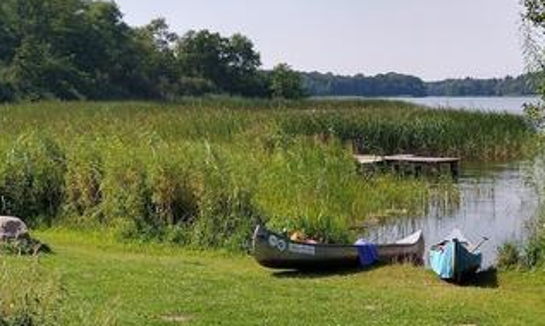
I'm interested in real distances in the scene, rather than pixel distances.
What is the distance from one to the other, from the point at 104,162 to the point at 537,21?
26.1ft

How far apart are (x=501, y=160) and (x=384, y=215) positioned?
1163cm

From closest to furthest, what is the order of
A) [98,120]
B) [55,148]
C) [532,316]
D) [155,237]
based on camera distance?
[532,316] < [155,237] < [55,148] < [98,120]

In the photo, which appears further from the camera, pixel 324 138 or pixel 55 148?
pixel 324 138

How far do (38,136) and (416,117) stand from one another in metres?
16.1

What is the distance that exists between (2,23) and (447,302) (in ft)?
219

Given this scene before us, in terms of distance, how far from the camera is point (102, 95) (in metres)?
68.0

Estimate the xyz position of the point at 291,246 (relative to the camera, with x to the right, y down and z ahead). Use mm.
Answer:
(265, 1105, 10862)

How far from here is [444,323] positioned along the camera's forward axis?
25.0 ft

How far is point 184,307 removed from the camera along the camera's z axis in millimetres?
8116

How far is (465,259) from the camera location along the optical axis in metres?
10.2

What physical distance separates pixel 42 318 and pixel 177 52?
7761 cm

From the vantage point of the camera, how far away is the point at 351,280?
10356 mm

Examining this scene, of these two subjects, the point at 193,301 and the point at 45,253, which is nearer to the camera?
the point at 193,301

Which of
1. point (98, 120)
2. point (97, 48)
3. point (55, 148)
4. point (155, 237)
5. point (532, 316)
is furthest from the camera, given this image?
point (97, 48)

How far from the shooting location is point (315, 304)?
8539mm

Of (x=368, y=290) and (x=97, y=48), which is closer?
(x=368, y=290)

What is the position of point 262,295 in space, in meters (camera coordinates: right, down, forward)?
(-0.10, 1.45, 8.95)

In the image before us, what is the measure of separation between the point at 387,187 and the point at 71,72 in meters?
51.2

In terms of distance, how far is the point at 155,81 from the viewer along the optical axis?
258ft

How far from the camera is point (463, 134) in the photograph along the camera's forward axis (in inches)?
1097

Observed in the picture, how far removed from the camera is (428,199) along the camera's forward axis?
60.6ft

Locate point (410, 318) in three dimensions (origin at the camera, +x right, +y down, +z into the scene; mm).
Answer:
(1340, 1516, 7835)
